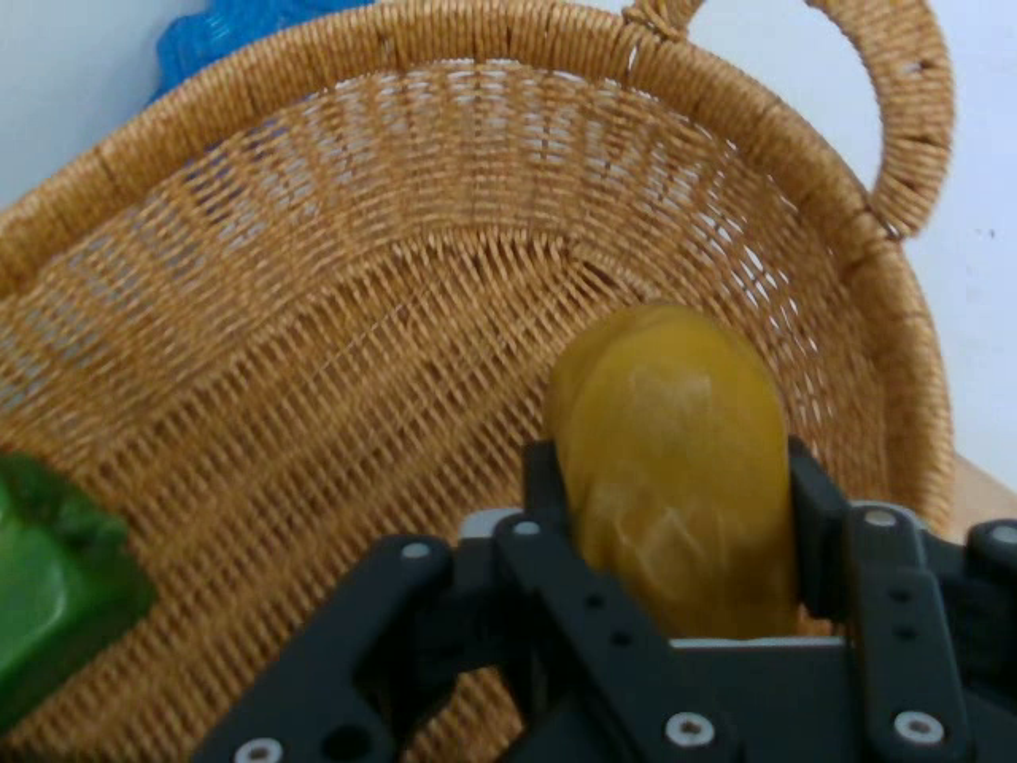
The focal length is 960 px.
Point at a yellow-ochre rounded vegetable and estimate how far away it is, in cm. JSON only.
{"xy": [682, 468], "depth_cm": 16.2}
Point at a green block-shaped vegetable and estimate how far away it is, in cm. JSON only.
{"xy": [48, 580], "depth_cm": 24.7}
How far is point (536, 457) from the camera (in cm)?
18.2
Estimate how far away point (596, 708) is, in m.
0.103
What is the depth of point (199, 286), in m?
0.332
